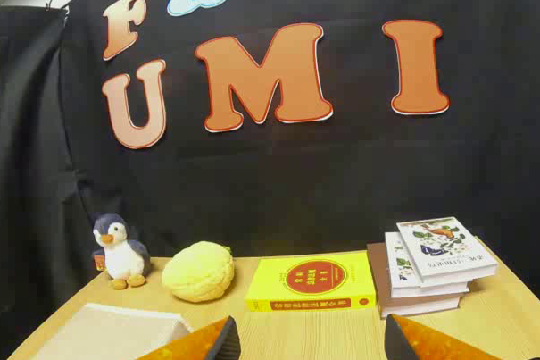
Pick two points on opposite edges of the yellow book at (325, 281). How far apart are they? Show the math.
Actual span: about 24.8 cm
Edge pixels: (251, 285), (371, 279)
Span in pixels = sqrt((371 - 251)^2 + (285 - 279)^2) = 120 px
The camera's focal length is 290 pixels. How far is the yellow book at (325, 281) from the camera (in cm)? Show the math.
Distance from the camera = focal length * actual span / span in pixels = 290 * 24.8 / 120 = 59.9 cm
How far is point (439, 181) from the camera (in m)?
0.77
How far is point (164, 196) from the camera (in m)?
0.90
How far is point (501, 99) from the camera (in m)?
0.67
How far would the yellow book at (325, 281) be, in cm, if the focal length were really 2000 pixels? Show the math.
Distance from the camera = focal length * actual span / span in pixels = 2000 * 24.8 / 120 = 413.3 cm
